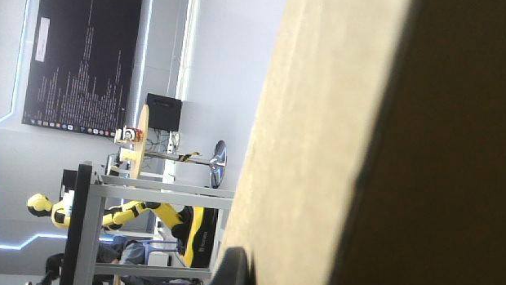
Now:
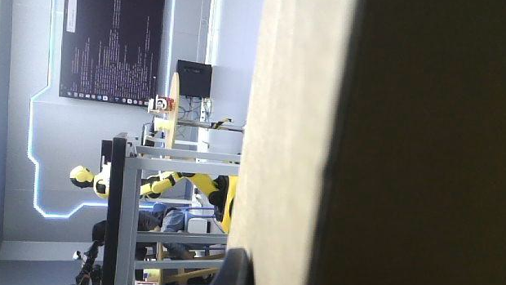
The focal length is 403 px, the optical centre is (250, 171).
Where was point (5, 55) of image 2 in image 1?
out of view
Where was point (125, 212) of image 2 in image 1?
[85, 240]
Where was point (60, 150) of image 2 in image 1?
[18, 178]
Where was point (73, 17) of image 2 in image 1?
[43, 47]
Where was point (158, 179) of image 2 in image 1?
[121, 210]
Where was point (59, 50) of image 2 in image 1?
[25, 77]
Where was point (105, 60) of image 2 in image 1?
[73, 90]
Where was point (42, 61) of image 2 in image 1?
[7, 87]
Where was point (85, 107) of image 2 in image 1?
[48, 135]
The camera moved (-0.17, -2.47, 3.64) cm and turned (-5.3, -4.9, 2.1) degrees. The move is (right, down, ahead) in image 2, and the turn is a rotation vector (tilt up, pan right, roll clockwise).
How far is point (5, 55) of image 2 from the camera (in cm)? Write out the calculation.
Match in image 1: out of view, so can't triangulate
Estimated depth ~ 459.2 cm
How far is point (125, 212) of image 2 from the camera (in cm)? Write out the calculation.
Match in image 1: (85, 240)
Lens distortion: small
Corrected for the turn = (85, 240) rotated by (5.3, 4.9, -2.1) degrees = (127, 206)
Disparity in y = 206 - 212 = -6 px, too small to triangulate
Estimated depth ~ 155.6 cm
